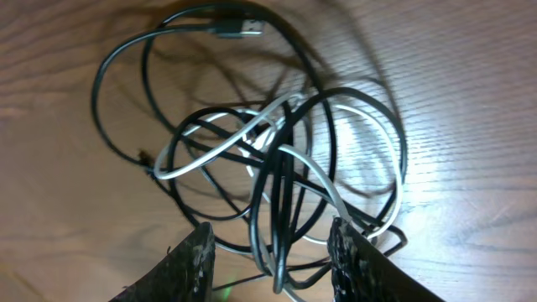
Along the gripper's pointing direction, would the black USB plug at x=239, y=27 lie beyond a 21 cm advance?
no
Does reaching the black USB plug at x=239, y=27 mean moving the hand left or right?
In the photo, the black USB plug at x=239, y=27 is found to the left of the gripper.
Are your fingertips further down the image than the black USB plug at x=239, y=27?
Yes.
